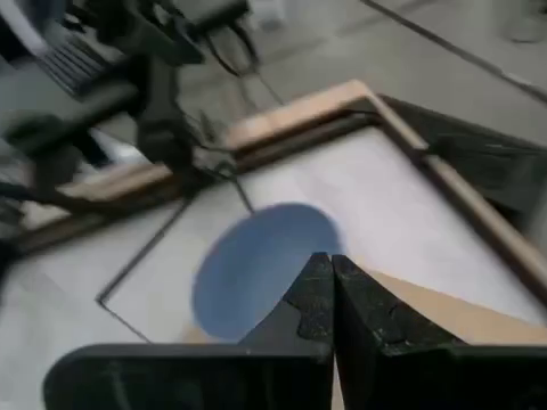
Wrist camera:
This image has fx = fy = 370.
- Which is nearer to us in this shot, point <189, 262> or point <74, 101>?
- point <189, 262>
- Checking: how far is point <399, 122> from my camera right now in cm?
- roughly 69.9 cm
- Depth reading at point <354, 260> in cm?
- roughly 52.1 cm
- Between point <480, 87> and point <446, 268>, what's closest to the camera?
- point <446, 268>
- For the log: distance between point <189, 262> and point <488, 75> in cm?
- roughly 240.1 cm
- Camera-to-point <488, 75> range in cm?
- roughly 224.6 cm
